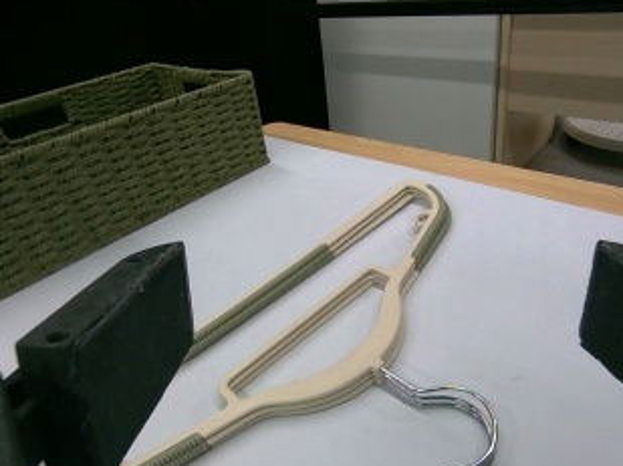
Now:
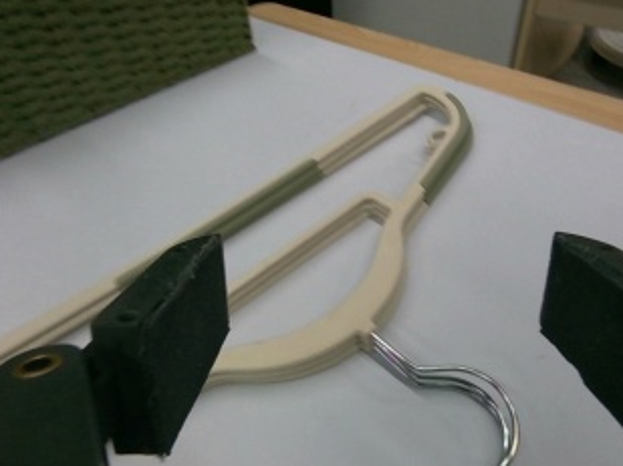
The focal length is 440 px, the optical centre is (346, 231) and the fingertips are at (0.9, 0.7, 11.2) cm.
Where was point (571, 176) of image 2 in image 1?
[533, 241]
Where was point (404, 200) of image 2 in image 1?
[399, 269]
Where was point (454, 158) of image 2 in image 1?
[437, 234]
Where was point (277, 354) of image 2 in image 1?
[309, 388]
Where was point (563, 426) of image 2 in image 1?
[534, 425]
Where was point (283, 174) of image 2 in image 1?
[301, 258]
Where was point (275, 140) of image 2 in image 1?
[292, 232]
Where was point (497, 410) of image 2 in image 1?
[479, 414]
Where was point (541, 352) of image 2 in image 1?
[517, 374]
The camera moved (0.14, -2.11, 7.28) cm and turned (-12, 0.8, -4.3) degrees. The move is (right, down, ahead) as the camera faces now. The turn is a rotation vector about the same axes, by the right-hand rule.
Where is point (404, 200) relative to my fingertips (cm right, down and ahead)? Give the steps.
Same point in image 1: (399, 269)
Lens distortion: small
With the camera's turn undone = (399, 269) rotated by (12, -0.8, 4.3) degrees = (393, 180)
Shift in y = 180 − 200 = -20 px
Pixels from centre = 180 − 231 = -51 px
Depth = (focal length × move down − pixels from centre × move ahead) / shift = (440 × (-2.11) − (-51) × 7.28) / (-20) = (-928.4 − (-371.28)) / (-20) = -557.12 / (-20) = 27.9 cm
Right of the camera = (x − centre x) × depth / focal length = (404 − 346) × 27.9 / 440 = 3.7 cm
Down from the camera = (y − centre y) × depth / focal length = (200 − 231) × 27.9 / 440 = -2.0 cm
Offset = (right, down, depth) − fingertips = (3.7, -2.0, 27.9) − (0.9, 0.7, 11.2) = (2.8, -2.7, 16.7) cm
Would closing now pinch that exact spot? no
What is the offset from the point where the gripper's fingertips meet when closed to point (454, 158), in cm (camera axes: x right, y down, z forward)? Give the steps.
Same point in image 1: (437, 234)
Lens distortion: small
With the camera's turn undone = (437, 234) rotated by (12, -0.8, 4.3) degrees = (435, 148)
Shift in x = 435 − 454 = -19 px
Pixels from centre = 435 − 346 = 89 px
Depth = (focal length × move right − pixels from centre × move ahead) / shift = (440 × 0.14 − 89 × 7.28) / (-19) = (61.6 − 647.92) / (-19) = -586.32 / (-19) = 30.9 cm
Right of the camera = (x − centre x) × depth / focal length = (454 − 346) × 30.9 / 440 = 7.6 cm
Down from the camera = (y − centre y) × depth / focal length = (158 − 231) × 30.9 / 440 = -5.1 cm
Offset = (right, down, depth) − fingertips = (7.6, -5.1, 30.9) − (0.9, 0.7, 11.2) = (6.7, -5.8, 19.7) cm
Would closing now pinch that exact spot? no
